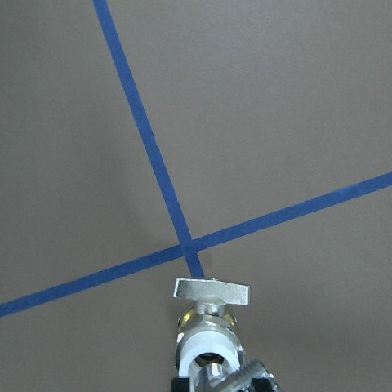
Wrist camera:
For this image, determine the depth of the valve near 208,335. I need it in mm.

approximately 209 millimetres

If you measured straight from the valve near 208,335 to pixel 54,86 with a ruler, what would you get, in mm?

approximately 218 millimetres

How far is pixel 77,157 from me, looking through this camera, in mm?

approximately 294 millimetres

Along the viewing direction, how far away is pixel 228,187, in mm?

approximately 293 millimetres

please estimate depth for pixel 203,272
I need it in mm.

approximately 296 millimetres

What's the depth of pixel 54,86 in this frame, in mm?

approximately 293 millimetres

